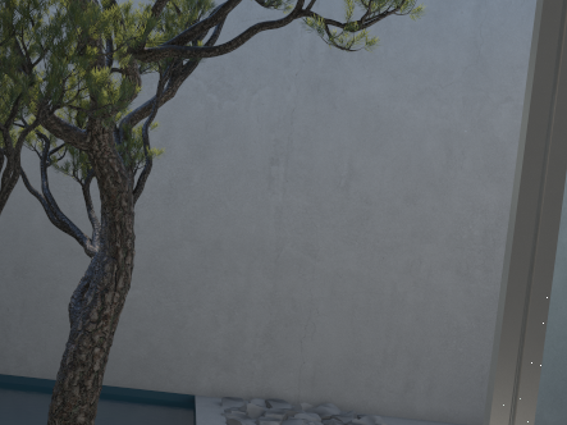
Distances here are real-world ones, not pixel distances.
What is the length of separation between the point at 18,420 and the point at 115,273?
2094mm

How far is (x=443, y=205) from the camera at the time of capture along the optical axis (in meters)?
7.03

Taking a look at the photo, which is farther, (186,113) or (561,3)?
(186,113)

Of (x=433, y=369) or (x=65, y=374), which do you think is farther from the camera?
(x=433, y=369)

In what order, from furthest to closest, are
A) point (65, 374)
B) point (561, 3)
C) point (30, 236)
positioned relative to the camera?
point (30, 236) → point (65, 374) → point (561, 3)

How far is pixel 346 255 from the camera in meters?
6.97

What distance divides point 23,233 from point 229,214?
1256 mm

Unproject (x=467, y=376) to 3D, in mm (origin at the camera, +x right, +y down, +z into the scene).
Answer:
(1141, 1022, 7034)

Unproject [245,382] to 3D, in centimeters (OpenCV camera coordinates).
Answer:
(-24, 104, 692)

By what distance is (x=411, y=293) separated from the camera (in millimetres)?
7008

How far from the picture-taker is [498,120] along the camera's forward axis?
7052 mm

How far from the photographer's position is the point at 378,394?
699 centimetres

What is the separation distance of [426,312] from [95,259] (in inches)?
131

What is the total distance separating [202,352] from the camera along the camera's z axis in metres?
6.90

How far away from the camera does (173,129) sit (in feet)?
22.6

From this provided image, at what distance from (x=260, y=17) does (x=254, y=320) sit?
1845mm

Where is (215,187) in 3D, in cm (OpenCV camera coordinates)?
(-42, -15, 690)

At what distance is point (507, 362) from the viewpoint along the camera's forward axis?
3.48 feet

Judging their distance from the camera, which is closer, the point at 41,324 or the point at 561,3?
the point at 561,3

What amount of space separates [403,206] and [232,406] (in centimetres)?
162

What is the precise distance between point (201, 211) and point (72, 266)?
0.85 m

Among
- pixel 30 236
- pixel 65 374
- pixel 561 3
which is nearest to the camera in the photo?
pixel 561 3

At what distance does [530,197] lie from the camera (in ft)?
3.49
